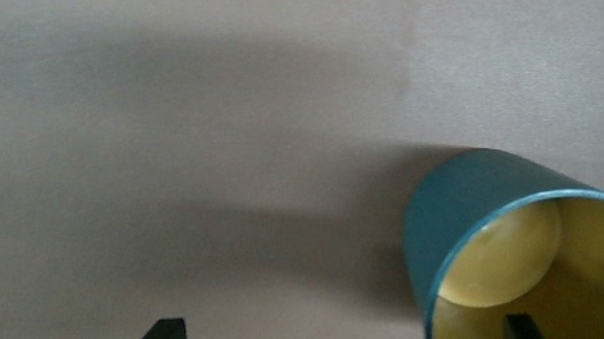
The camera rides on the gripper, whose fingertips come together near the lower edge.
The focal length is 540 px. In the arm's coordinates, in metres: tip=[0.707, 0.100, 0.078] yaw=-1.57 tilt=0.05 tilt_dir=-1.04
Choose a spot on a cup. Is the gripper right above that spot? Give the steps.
Cup: pixel (560, 307)
Spot straight below the gripper: (350, 243)
Error right in the image ~ 0.086 m
Error up in the image ~ -0.021 m
Image right, in the arm's axes = (cos(yaw), sin(yaw)) = (cos(-1.57), sin(-1.57)) = (0.001, -1.000)
Image up, in the arm's axes = (-sin(yaw), cos(yaw)) = (1.000, 0.001)
Move = error right * image right + error up * image up = 0.086 * (0.001, -1.000) + (-0.021) * (1.000, 0.001) = (-0.021, -0.086) m
New position = tip + move = (0.707, 0.100) + (-0.021, -0.086) = (0.686, 0.014) m
Length of the move = sqrt((-0.021)**2 + (-0.086)**2) = 0.089 m
Lined up (within 0.02 m)? 0.089 >= 0.02, so no
